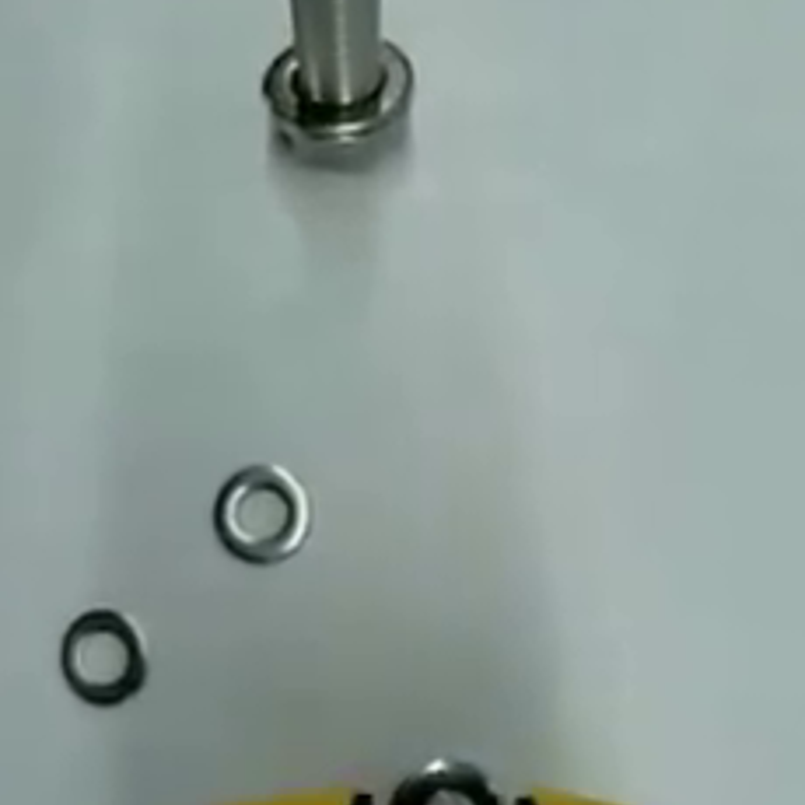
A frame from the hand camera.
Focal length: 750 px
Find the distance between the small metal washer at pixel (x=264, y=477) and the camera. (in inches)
Depth: 5.8 in.
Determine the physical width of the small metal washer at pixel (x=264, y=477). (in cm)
About 1.9 cm, judging by the image.
